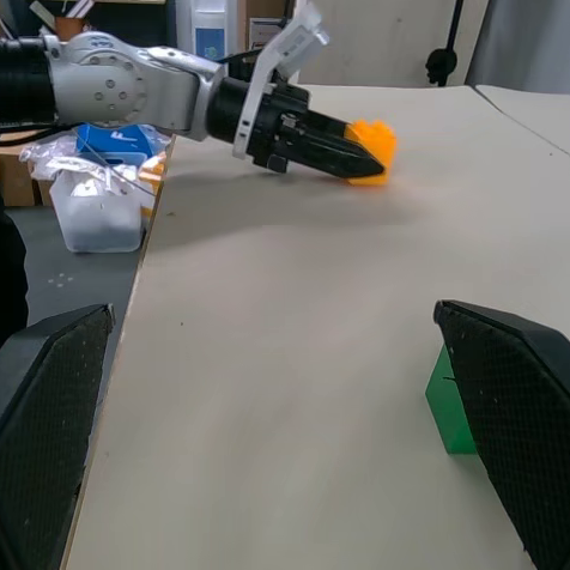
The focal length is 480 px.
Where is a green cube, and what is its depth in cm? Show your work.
Pixel: (449, 410)
Edges: (434, 368), (460, 454)
Size in pixels = sqrt((460 - 434)**2 + (454 - 368)**2) = 90 px
Actual size ~ 3.6 cm
Depth = focal length * actual size / size in pixels = 480 * 3.6 / 90 = 19.2 cm
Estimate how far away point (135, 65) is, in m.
0.330
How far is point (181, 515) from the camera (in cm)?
16.5
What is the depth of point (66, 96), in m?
0.321
